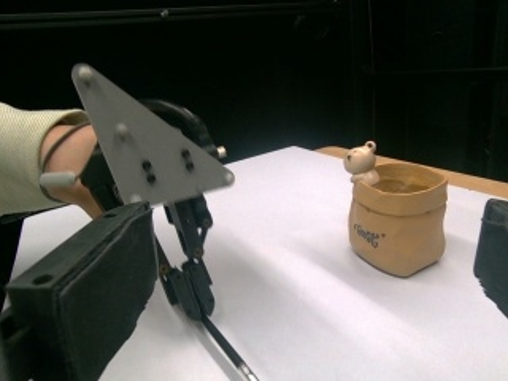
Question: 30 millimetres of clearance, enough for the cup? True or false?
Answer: false

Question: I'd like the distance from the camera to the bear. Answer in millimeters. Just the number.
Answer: 290

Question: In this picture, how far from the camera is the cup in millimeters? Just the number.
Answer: 269

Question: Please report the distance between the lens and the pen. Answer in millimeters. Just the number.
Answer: 227

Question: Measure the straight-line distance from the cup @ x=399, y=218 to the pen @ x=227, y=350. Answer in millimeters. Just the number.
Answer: 157

